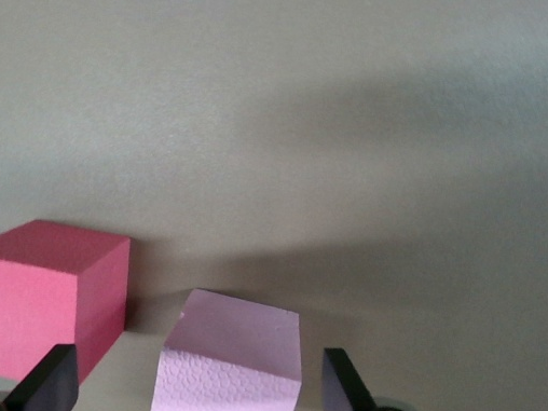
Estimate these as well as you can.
<question>Figure out whether the red block at (x=40, y=300) lies left or right of the hand. Tell me briefly.</question>
<answer>The red block at (x=40, y=300)? left.</answer>
<question>Please give the horizontal and the vertical move that line up the jaws with the pink block at (x=223, y=391). In cm, please. Tell me briefly.</question>
<answer>Move 0.9 centimeters to the right and 1.5 centimeters down.</answer>
<question>Camera distance of the pink block at (x=223, y=391) (cm)? Tell me briefly.</question>
<answer>Looks like 17.8 centimeters.</answer>
<question>In the image seen by the wrist camera, must the arm shift upward or downward to aim at the red block at (x=40, y=300)? Tell me briefly.</question>
<answer>Up in the wrist-cam view.</answer>
